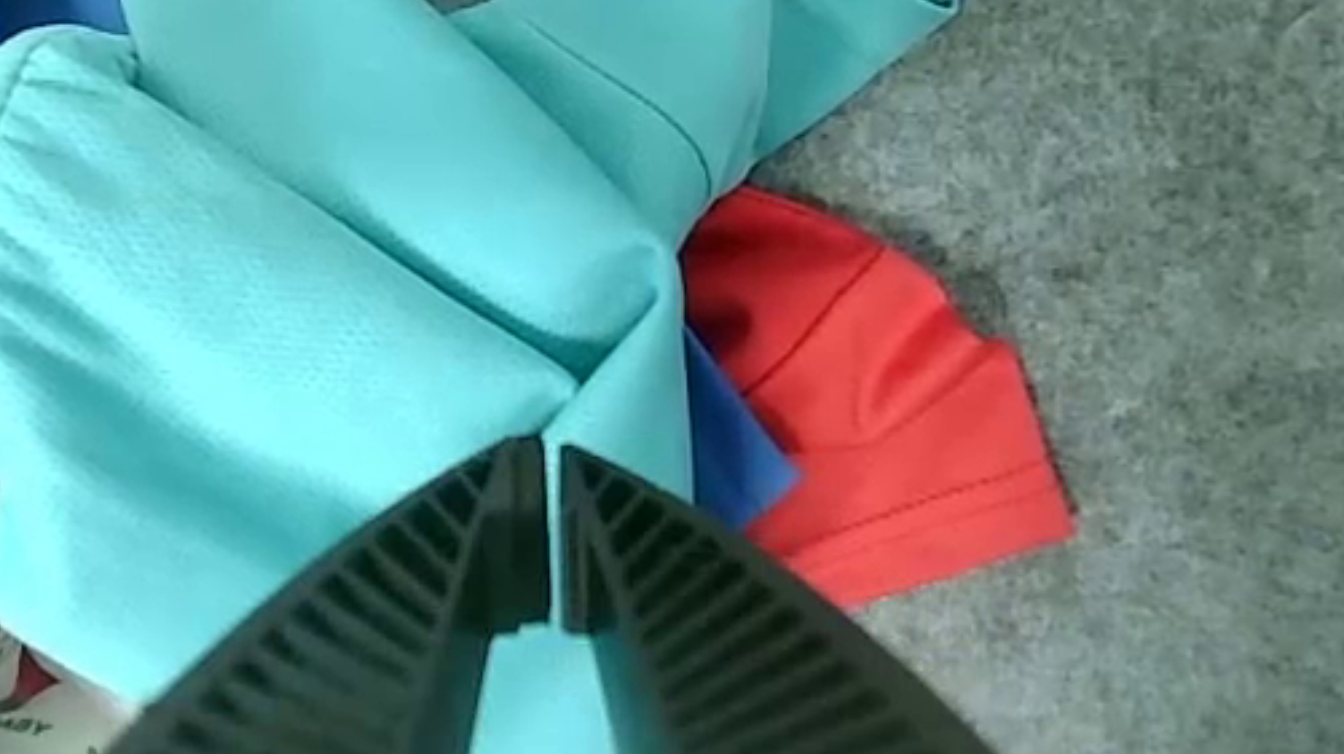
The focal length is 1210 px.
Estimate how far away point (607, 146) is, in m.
0.208
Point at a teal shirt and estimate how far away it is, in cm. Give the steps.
Location: (427, 210)
Edge pixels: (32, 33), (683, 391)
Span in the image = sqrt((683 - 32)**2 + (391 - 33)**2) = 743 px
True span ~ 10.0 cm
Depth = focal length * true span / span in the image = 1210 * 10.0 / 743 = 16.3 cm
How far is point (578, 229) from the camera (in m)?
0.172
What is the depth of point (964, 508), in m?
0.255
